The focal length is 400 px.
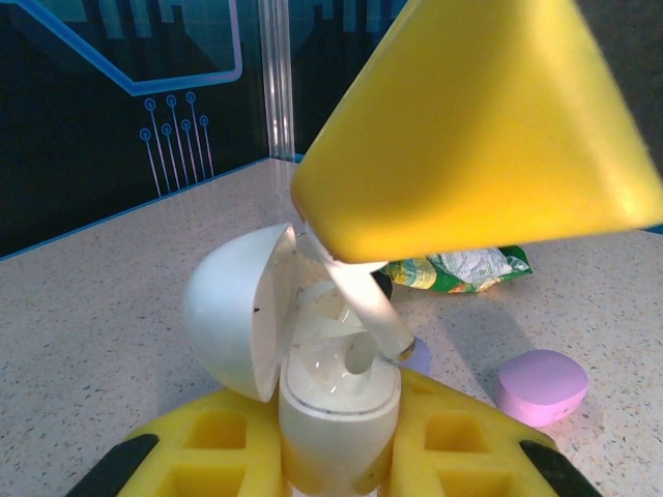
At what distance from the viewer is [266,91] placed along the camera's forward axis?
0.76 meters

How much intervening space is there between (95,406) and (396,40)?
1.000ft

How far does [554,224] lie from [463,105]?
0.61 inches

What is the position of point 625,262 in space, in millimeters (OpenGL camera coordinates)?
(310, -15, -420)

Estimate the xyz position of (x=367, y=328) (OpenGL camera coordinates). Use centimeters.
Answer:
(0.6, -1.3, -6.4)

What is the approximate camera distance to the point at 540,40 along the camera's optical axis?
0.115ft

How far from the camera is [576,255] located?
17.12 inches

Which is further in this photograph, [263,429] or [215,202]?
[215,202]

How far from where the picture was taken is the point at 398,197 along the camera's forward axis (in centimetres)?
4.7

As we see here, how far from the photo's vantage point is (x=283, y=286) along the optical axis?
6.9cm

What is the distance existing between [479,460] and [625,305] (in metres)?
0.38

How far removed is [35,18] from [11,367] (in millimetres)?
383

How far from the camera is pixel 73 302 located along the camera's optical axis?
1.201 feet

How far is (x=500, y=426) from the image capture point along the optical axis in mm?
63

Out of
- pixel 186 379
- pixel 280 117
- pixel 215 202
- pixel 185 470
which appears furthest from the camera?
pixel 280 117

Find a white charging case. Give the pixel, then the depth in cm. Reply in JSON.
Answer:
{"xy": [340, 399], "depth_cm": 5.9}

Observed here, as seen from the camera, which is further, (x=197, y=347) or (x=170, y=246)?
(x=170, y=246)

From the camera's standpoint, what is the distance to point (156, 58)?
0.57 meters
